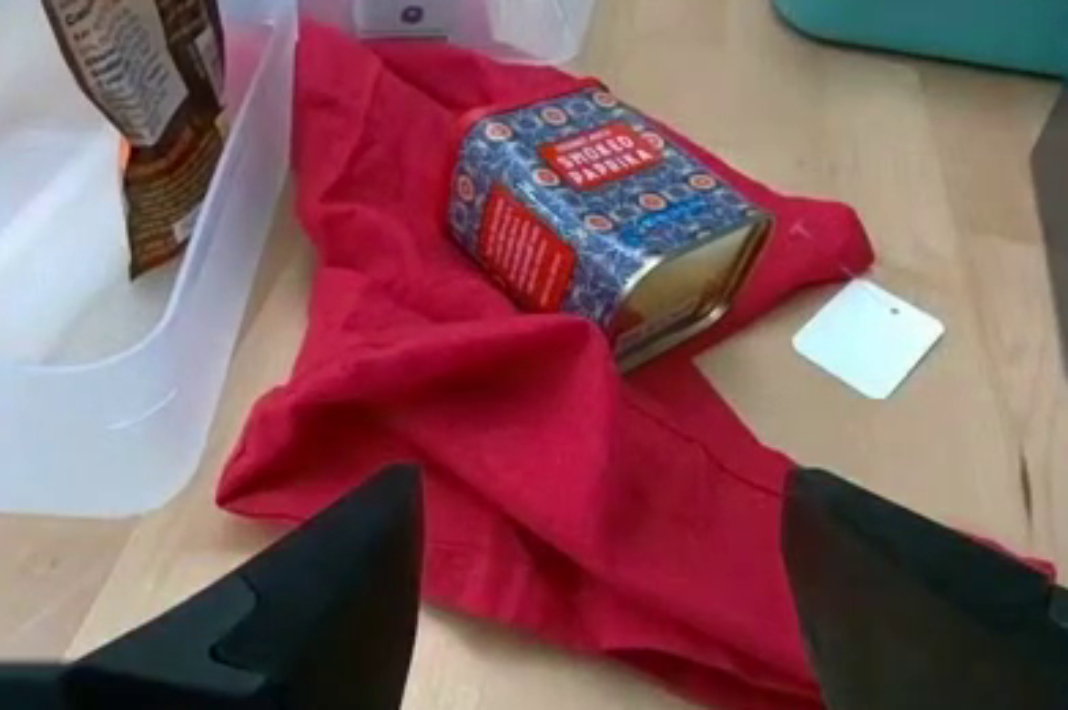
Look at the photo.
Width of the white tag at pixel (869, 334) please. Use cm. About 3 cm, judging by the image.
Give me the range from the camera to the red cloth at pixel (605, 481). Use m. Maybe 0.20 m.
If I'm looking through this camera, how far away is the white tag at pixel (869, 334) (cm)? 30 cm.
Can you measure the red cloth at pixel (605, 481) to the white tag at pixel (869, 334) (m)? They're about 0.15 m apart.
